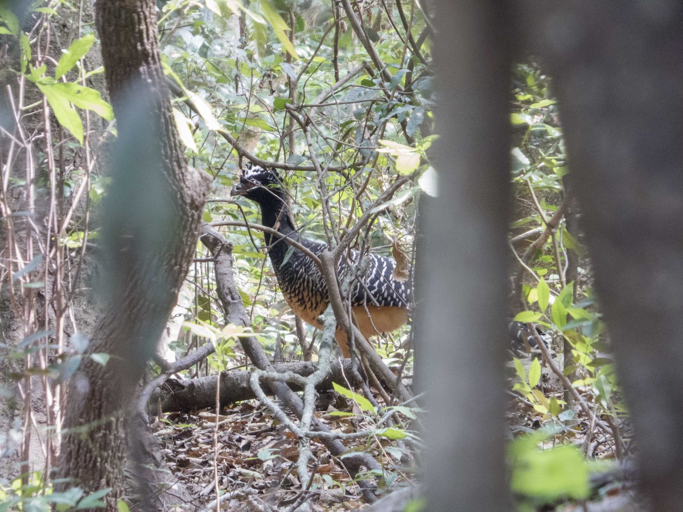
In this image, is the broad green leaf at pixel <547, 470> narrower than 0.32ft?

yes

